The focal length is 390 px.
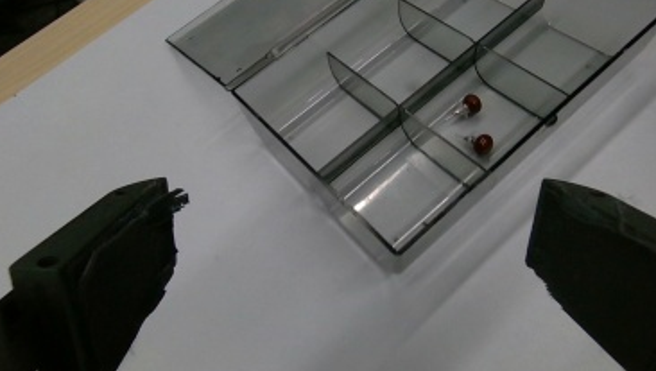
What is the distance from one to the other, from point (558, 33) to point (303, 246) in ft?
0.66

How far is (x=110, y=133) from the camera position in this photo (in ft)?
0.86

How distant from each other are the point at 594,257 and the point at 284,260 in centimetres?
14.9

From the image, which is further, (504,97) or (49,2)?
(49,2)

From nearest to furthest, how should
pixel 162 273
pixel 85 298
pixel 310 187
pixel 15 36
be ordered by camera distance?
1. pixel 85 298
2. pixel 162 273
3. pixel 310 187
4. pixel 15 36

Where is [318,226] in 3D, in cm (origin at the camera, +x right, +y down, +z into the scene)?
(-0.5, 2.2, 20.8)

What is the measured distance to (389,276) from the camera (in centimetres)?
19.0

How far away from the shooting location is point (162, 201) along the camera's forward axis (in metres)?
0.09

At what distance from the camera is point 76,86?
29.1 cm

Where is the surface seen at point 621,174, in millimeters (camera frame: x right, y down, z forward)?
(145, -5, 194)

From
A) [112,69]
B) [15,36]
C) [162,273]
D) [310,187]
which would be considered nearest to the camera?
[162,273]

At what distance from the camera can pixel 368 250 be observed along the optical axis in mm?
197

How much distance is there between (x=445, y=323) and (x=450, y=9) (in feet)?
0.66

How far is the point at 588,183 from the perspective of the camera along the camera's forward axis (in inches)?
7.65

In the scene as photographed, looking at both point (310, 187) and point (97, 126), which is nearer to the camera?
point (310, 187)

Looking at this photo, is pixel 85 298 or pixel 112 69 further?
pixel 112 69

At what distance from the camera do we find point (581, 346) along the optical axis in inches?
6.43

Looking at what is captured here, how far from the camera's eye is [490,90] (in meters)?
0.23

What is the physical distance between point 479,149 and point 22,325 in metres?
0.20

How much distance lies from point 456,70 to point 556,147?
68mm

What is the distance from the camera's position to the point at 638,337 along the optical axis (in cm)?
6.9

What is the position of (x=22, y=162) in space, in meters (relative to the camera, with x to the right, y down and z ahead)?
(-0.212, -0.016, 0.265)
